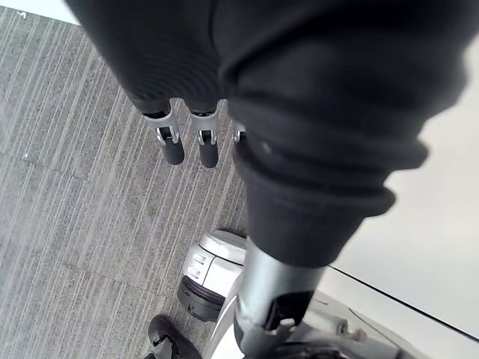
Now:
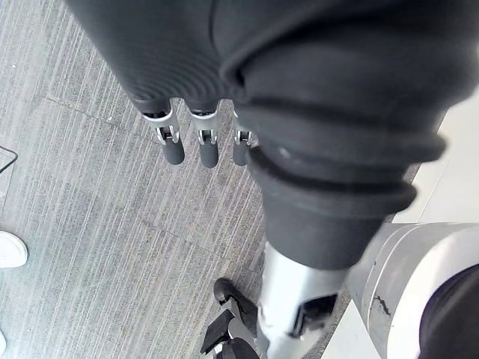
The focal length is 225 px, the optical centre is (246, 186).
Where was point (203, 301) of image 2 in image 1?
[138, 347]
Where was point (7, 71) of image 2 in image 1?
out of view
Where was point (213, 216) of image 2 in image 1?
[144, 250]
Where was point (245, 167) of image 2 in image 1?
[176, 196]
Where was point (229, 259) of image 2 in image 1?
[164, 296]
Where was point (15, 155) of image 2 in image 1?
out of view
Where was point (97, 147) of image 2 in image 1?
[11, 186]
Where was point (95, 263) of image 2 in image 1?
[9, 318]
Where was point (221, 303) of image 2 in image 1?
[154, 344]
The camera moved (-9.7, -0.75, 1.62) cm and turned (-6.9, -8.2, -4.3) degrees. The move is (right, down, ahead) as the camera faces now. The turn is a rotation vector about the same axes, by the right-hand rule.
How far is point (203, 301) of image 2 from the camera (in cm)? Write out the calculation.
Same point in image 1: (138, 347)
Lens distortion: small
Corrected for the turn = (138, 347) rotated by (6.9, 8.2, 4.3) degrees = (172, 296)
Shift in x = 172 - 203 = -31 px
Pixels from centre = 172 - 246 = -74 px
Depth = (focal length * move right - pixels from centre * move ahead) / shift = (225 * (-9.7) - (-74) * 1.62) / (-31) = (-2182.5 - (-119.88)) / (-31) = -2062.62 / (-31) = 66.5 cm
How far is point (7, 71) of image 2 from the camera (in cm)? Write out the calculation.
Same point in image 1: out of view, so can't triangulate
Estimated depth ≈ 64.1 cm
